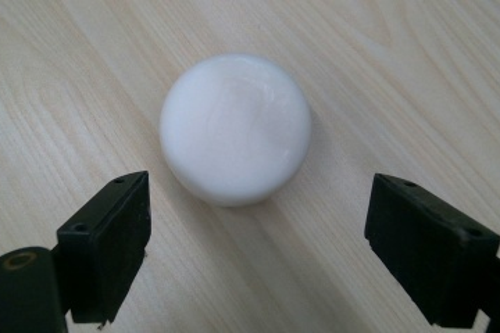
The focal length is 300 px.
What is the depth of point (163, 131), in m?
0.125
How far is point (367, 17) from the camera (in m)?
0.167
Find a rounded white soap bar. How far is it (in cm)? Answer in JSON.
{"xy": [236, 118], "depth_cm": 12.3}
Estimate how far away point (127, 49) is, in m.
0.165
